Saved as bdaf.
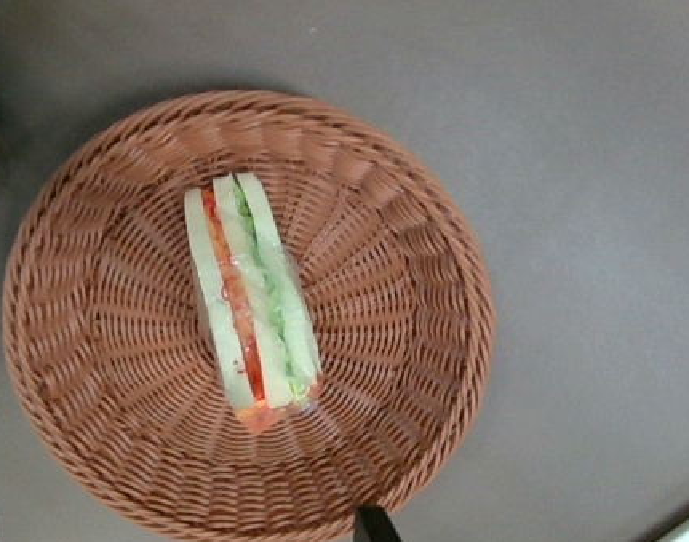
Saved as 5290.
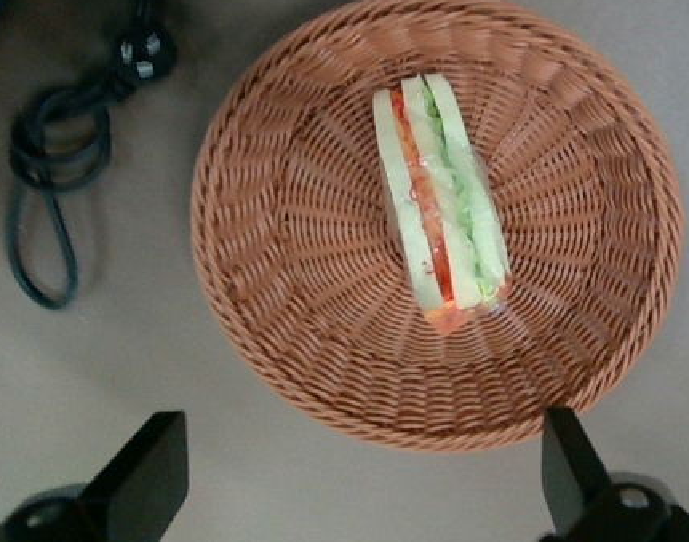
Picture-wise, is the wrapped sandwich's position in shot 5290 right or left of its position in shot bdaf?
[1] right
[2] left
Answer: 1
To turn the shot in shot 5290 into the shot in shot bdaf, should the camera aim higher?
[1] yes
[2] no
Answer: 1
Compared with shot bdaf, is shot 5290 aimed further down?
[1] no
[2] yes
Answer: 2
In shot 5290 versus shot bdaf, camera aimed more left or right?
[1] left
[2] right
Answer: 1
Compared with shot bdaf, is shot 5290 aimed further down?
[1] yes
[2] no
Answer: 1
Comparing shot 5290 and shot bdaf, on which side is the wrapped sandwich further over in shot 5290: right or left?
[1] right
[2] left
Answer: 1
